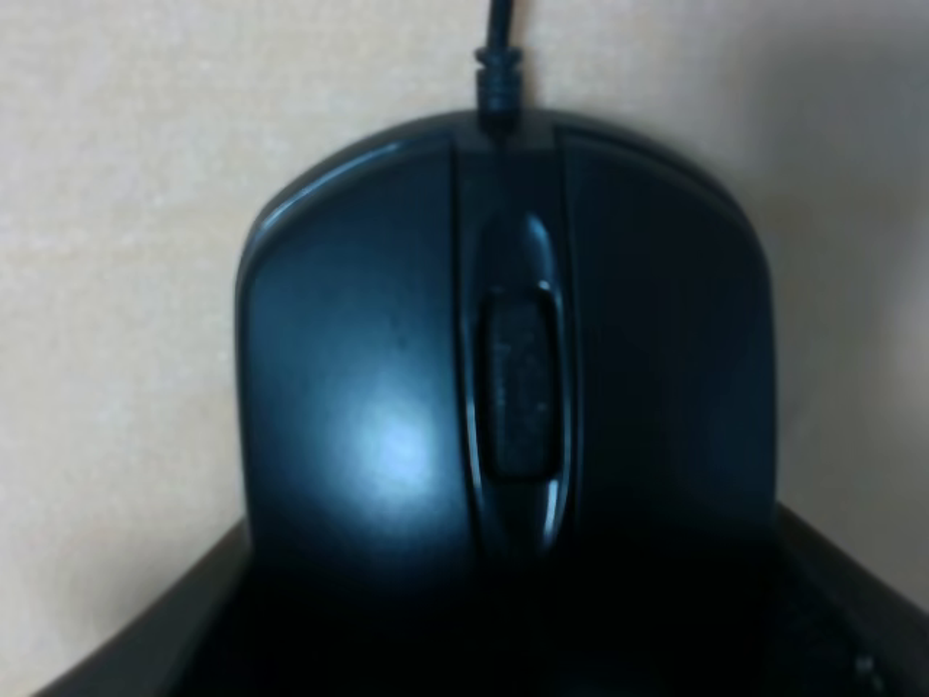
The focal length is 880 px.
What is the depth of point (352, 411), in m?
0.088
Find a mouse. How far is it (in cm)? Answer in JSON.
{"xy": [504, 318], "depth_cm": 8.7}
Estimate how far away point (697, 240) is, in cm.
9.2
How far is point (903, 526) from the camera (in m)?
0.140
